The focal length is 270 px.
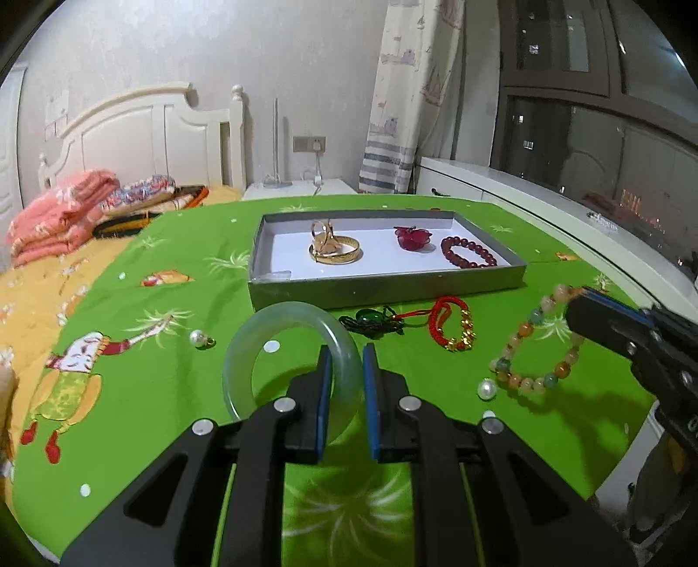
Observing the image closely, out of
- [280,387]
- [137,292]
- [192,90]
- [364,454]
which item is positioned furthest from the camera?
[192,90]

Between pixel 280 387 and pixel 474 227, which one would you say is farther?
pixel 474 227

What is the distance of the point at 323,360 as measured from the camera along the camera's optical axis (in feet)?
0.351

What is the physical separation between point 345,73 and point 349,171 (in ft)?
1.896

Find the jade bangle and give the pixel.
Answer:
(279,344)

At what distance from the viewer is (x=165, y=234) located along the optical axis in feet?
1.170

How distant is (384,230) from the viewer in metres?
0.374

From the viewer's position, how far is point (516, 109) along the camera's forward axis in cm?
82.4

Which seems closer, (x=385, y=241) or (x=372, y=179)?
(x=385, y=241)

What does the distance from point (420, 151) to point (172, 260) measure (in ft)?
3.195

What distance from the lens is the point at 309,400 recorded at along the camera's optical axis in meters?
0.084

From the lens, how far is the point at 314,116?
3.956ft

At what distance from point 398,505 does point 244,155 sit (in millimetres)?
1492

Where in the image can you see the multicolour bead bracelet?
(529,353)

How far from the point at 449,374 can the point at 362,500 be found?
106mm

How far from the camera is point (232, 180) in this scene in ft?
4.111

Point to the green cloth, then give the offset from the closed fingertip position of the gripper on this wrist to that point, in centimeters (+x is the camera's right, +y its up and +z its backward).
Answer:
[165,392], offset (-12.4, -3.7, -1.2)

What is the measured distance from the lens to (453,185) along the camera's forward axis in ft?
2.556

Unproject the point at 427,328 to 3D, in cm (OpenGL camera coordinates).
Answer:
(6.5, -3.4, -21.4)

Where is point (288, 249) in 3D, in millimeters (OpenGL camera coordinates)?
(-71, 44, -313)
